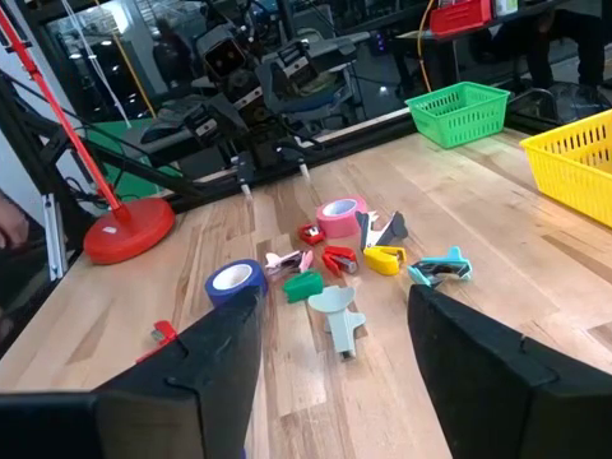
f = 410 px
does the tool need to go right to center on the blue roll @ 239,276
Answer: No.
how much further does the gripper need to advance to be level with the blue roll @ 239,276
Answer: Around 0.289 m.
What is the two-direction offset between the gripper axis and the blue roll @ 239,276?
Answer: 0.077 m left / 0.140 m down.
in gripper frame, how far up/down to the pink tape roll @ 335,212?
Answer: 0.102 m down.
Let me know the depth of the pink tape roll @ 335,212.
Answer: Around 0.506 m.
